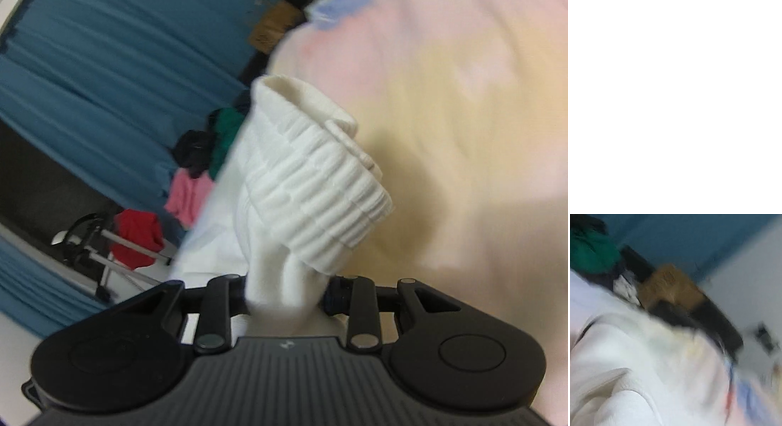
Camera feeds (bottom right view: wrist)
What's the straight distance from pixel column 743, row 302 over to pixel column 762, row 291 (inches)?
Approximately 5.3in.
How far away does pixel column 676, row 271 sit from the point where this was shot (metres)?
Maybe 1.407m.
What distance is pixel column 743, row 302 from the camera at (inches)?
About 64.3in from the camera.
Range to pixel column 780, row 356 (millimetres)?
Pixel column 780, row 356 sits about 1427mm away.
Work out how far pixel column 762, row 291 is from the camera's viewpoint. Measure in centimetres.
The depth is 159.9cm.
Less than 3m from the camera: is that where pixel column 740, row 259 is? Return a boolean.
True
